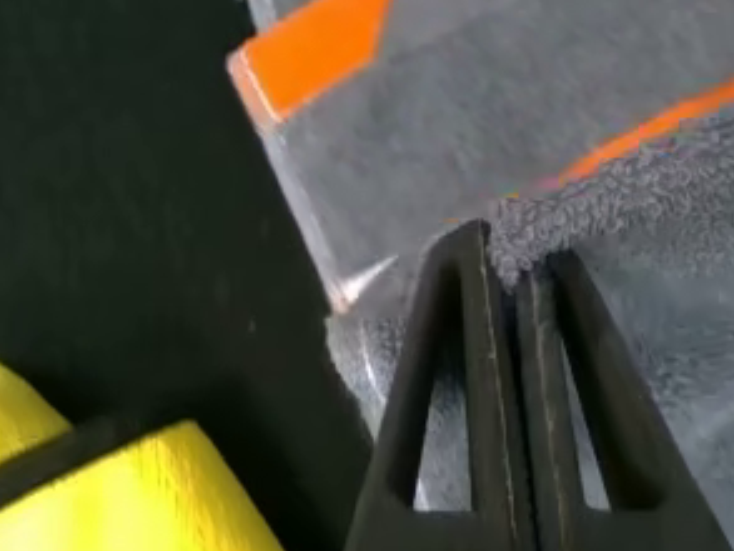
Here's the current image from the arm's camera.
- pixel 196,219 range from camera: 22.0 cm
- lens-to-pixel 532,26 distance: 19.0 cm
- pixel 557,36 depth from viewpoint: 18.9 cm
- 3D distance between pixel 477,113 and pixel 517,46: 1.9 cm
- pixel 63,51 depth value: 22.6 cm
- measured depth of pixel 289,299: 21.6 cm
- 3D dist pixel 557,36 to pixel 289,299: 9.5 cm
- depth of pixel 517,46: 18.9 cm
